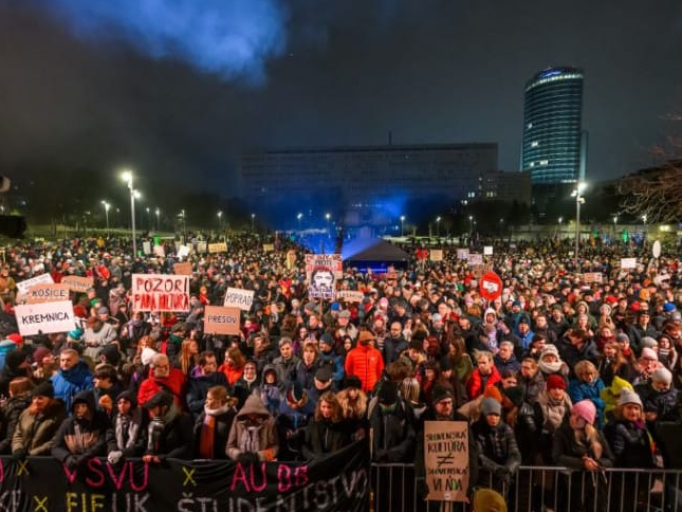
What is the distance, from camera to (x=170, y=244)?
42.0 metres

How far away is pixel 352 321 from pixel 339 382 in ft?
17.8

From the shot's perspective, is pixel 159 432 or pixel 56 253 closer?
pixel 159 432

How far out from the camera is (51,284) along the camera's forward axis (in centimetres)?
944

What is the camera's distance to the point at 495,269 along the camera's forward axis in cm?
2476

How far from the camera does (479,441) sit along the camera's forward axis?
458cm

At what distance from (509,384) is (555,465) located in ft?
5.11

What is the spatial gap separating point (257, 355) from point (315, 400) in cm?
271

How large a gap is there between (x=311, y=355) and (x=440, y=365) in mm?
1891

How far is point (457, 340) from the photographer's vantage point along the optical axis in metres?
8.00

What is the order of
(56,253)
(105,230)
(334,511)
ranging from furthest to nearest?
(105,230)
(56,253)
(334,511)

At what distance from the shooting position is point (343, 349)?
8449 millimetres

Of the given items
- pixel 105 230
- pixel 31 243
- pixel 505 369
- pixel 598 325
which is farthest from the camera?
pixel 105 230

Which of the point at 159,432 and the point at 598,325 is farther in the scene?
the point at 598,325

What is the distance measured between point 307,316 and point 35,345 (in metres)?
5.87

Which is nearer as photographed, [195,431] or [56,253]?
[195,431]

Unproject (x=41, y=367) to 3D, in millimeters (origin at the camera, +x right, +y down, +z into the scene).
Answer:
(-4531, 1702, 7283)

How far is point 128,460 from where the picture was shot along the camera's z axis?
4.40 meters

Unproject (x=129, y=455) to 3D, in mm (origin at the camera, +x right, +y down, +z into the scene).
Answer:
(-2018, 1911, 4556)

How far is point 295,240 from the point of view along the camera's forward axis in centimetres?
7588

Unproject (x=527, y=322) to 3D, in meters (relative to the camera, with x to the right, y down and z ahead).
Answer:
(3.94, 1.41, 10.06)

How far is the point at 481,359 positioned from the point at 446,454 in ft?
8.06

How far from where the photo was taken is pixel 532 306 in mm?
12793
